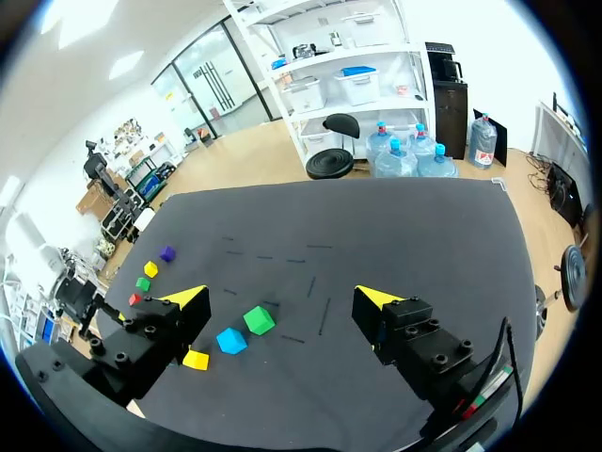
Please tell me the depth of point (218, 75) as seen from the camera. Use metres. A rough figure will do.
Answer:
2.8 meters.
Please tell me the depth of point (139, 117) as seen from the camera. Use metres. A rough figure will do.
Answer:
3.1 meters.
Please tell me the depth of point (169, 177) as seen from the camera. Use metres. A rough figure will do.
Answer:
3.7 meters.
